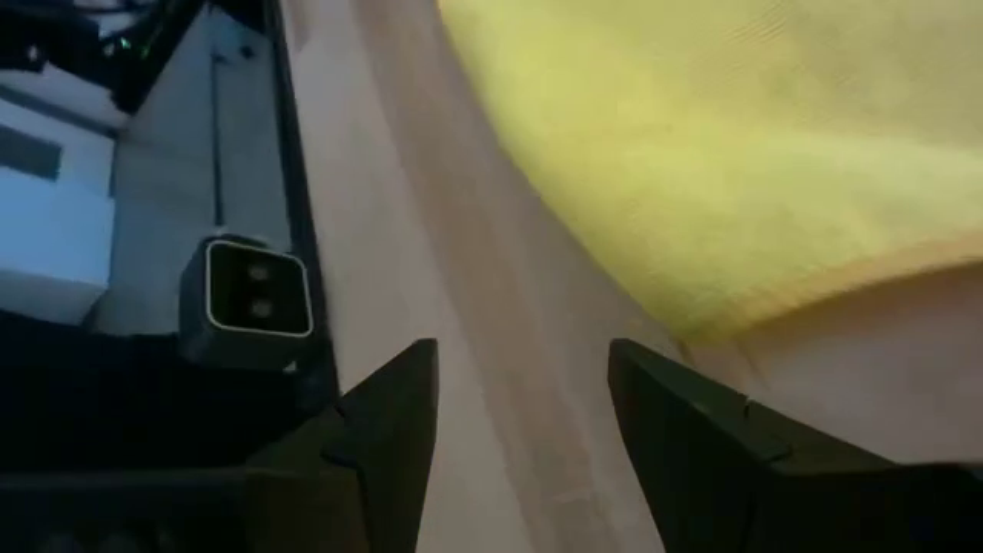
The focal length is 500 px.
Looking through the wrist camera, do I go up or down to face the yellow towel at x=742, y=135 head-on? Up.
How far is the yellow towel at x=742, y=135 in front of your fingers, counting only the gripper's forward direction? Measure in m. Roughly 0.039 m.
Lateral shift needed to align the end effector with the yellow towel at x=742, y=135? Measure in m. Right 0.056 m.
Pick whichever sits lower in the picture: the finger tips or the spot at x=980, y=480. The spot at x=980, y=480.
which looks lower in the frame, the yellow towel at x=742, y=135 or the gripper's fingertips The gripper's fingertips.
